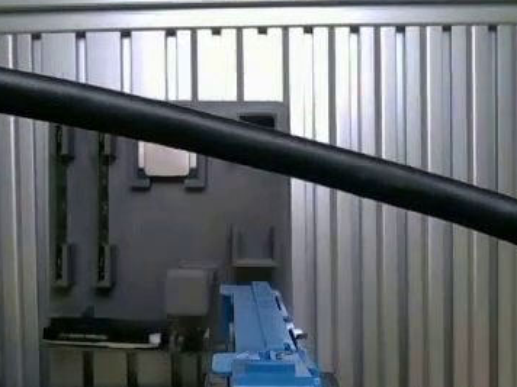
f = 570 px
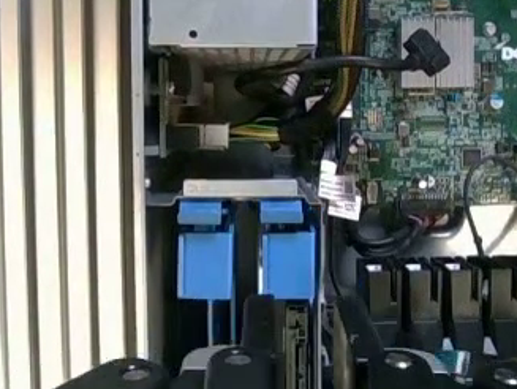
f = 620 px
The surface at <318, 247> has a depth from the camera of 25 cm.
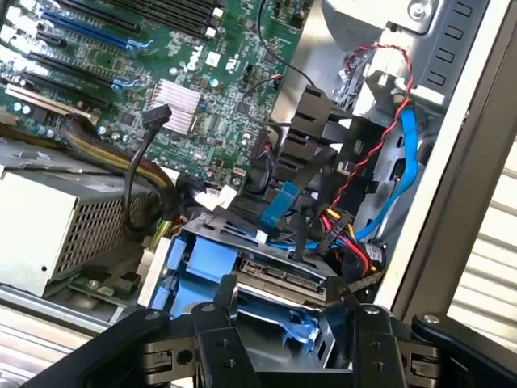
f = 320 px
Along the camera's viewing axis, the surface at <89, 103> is 32 cm out.
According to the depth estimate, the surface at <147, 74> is 32 cm from the camera.
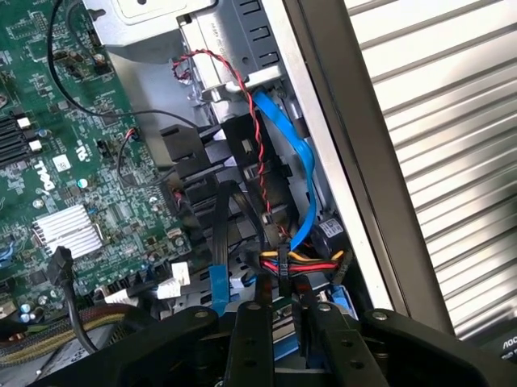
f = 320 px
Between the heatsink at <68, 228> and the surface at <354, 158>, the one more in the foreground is the surface at <354, 158>.
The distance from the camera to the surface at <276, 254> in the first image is 46 cm.
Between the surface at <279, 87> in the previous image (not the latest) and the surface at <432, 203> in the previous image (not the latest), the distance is 20 cm.
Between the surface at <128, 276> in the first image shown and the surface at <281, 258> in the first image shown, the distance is 13 cm.
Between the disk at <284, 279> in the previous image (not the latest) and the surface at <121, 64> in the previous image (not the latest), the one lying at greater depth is the surface at <121, 64> in the previous image (not the latest).
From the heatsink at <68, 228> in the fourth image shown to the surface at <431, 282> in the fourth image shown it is 29 cm.
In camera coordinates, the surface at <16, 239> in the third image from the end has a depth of 40 cm.
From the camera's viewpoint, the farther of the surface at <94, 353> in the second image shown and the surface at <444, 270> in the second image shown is the surface at <94, 353> in the second image shown.
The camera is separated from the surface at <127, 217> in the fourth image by 30 cm.
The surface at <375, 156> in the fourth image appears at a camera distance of 18 cm.
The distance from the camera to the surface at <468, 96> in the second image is 38 cm.
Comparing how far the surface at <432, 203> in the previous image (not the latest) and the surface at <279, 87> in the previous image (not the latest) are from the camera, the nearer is the surface at <432, 203> in the previous image (not the latest).
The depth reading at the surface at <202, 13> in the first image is 51 cm.
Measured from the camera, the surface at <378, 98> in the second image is 38 cm away.
